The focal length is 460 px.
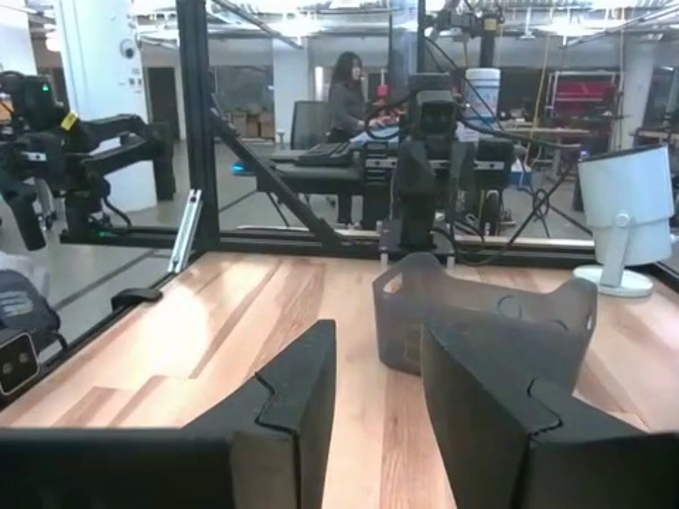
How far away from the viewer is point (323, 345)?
0.291 ft

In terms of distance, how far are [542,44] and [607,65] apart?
554mm

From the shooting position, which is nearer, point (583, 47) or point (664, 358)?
point (664, 358)

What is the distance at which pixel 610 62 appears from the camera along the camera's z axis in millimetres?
3621

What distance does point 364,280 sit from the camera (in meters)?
0.680

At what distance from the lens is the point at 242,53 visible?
3.752 meters

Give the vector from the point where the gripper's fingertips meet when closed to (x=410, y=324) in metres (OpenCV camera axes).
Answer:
(0.056, 0.045, 0.315)

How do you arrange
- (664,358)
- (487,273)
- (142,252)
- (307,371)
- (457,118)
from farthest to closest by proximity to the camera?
1. (142,252)
2. (487,273)
3. (457,118)
4. (664,358)
5. (307,371)

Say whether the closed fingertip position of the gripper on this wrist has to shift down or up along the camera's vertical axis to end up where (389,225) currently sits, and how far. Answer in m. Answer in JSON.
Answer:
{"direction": "up", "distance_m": 0.066}

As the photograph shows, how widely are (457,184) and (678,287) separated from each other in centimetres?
36.7

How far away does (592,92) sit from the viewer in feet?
12.012

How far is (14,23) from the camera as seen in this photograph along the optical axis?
3939 millimetres

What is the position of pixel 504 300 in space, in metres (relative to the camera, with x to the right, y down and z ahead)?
(0.183, 0.051, 0.511)

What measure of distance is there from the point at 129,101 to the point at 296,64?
4.421ft

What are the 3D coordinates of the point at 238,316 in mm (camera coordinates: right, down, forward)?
(-123, 75, 559)

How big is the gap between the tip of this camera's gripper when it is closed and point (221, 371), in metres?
0.368

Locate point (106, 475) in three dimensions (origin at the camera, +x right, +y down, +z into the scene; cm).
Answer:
(-1.9, 1.8, 3.6)

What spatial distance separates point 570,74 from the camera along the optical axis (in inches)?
143.22

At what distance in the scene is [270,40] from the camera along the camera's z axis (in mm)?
3735

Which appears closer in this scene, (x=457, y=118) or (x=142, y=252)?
(x=457, y=118)

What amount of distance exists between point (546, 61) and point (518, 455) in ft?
13.790

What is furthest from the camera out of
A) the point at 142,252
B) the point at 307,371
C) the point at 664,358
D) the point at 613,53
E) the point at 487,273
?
the point at 613,53

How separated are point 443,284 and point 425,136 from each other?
0.187 metres

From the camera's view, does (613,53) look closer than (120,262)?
No

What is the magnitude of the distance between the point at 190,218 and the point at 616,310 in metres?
0.630

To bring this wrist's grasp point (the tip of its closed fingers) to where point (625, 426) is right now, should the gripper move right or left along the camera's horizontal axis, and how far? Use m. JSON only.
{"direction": "right", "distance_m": 0.029}

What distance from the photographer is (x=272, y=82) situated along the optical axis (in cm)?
380.9
